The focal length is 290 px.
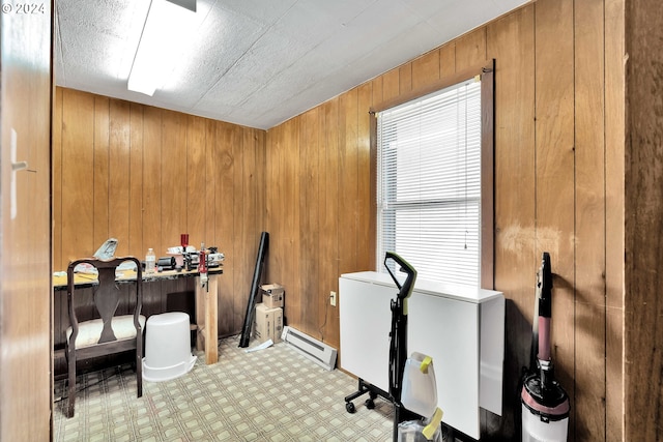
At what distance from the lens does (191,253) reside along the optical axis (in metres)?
2.99

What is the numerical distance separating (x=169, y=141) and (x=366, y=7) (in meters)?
2.52

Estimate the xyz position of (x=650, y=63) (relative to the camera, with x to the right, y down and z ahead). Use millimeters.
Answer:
(436, -215, 403)

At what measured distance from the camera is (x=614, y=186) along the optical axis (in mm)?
1338

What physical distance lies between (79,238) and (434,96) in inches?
130

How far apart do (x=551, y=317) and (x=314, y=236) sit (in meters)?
2.13

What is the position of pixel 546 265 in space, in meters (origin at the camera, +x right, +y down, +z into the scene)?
(1.06, 0.22, 1.45)

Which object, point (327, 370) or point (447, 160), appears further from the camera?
point (327, 370)

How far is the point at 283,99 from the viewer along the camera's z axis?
297 cm

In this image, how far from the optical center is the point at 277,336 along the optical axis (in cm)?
335

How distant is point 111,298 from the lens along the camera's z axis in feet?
7.29

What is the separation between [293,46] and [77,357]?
8.78 ft

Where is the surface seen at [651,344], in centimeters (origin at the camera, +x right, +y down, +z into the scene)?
(44, 17, 40)

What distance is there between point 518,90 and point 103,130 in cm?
347

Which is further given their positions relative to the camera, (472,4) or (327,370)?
(327,370)

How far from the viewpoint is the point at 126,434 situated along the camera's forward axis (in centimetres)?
187

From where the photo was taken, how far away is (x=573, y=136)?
1.47 metres

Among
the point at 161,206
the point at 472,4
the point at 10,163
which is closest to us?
the point at 10,163

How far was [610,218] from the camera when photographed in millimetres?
1352

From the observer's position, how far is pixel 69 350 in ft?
6.75

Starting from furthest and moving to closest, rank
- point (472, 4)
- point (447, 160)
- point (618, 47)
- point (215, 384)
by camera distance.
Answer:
point (215, 384), point (447, 160), point (472, 4), point (618, 47)

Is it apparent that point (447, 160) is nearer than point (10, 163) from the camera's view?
No

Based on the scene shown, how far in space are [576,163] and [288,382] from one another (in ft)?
8.21
